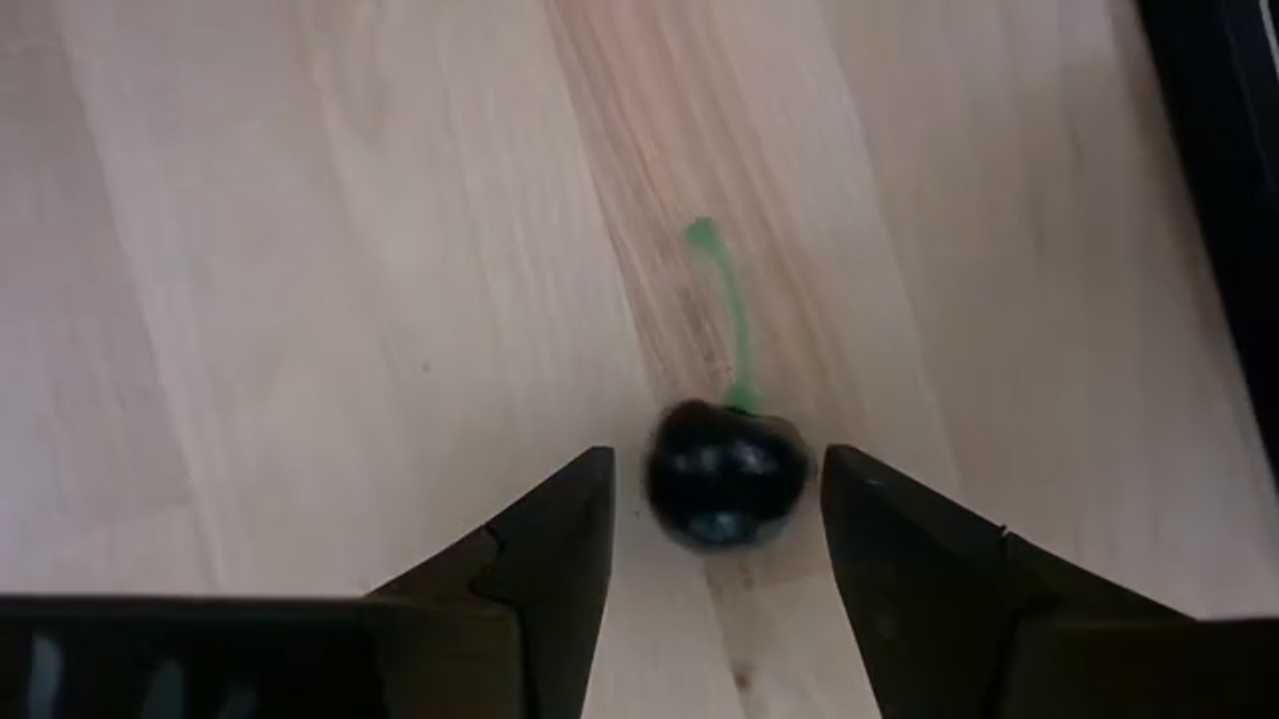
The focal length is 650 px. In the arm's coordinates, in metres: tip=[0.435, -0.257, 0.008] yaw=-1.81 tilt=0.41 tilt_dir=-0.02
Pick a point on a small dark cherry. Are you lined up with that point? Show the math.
Small dark cherry: at (728, 474)
Where the gripper would land: (705, 478)
Error right in the picture ≈ 0.004 m
Error up in the picture ≈ 0.002 m
Picture right, in the arm's axes = (cos(yaw), sin(yaw)) = (cos(-1.81), sin(-1.81)) = (-0.237, -0.972)
Picture up, in the arm's axes = (-sin(yaw), cos(yaw)) = (0.972, -0.237)
Move = error right × picture right + error up × picture up = 0.004 × (-0.237, -0.972) + 0.002 × (0.972, -0.237) = (0.001, -0.004) m
Goal = tip + move = (0.435, -0.257) + (0.001, -0.004) = (0.436, -0.261) m
Distance to move = √(0.001² + (-0.004)²) = 0.004 m
Lined up (within 0.02 m)? 0.004 < 0.02, so yes
